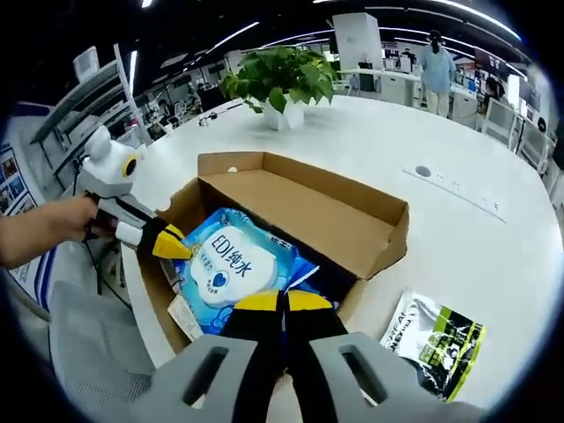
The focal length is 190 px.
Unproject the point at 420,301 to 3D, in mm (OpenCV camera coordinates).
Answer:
(167, 114, 158)

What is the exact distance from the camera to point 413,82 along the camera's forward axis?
6.405ft

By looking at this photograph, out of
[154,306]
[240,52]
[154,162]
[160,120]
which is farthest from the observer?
[240,52]

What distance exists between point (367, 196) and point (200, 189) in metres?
0.273

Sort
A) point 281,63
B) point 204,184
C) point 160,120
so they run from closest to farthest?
point 204,184 → point 281,63 → point 160,120

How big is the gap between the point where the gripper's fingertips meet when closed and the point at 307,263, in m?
0.016

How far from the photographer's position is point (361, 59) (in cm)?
346.8

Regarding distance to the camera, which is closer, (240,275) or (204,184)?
(240,275)

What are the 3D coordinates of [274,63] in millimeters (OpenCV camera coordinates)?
(-23, -388, 390)

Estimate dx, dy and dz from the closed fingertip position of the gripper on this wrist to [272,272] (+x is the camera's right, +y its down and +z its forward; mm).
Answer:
(-19, -6, 8)

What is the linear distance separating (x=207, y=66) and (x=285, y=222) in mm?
7165

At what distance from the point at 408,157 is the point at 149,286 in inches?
21.42

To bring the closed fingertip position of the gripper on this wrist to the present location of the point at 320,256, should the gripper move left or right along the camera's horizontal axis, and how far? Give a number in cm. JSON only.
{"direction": "right", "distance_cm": 2.0}

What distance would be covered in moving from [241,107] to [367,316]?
125.5 cm

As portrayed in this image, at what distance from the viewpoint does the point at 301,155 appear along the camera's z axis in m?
0.446

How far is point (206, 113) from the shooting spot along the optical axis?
4.345ft

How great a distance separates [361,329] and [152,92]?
7275mm

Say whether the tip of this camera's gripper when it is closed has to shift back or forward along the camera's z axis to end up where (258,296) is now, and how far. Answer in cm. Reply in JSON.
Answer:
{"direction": "back", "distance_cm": 3.0}

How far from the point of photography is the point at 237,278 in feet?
0.468

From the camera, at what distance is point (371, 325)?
0.161m

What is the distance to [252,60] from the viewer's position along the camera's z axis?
0.390m

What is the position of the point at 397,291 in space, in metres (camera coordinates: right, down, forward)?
(0.141, 0.103, 0.180)

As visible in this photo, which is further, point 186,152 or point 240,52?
point 240,52

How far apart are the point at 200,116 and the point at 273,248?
1519 mm

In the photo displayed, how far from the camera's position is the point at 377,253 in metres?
0.161

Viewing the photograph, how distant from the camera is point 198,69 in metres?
4.597

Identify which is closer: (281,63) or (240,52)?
(281,63)
